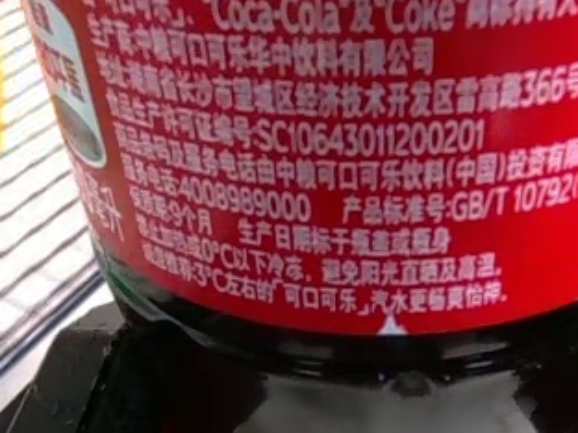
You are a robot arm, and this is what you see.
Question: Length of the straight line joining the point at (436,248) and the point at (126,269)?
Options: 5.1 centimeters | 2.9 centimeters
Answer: 2.9 centimeters

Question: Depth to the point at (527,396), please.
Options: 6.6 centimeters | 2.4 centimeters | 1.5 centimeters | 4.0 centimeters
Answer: 6.6 centimeters

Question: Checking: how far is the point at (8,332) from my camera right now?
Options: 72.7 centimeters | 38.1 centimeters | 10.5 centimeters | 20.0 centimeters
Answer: 20.0 centimeters

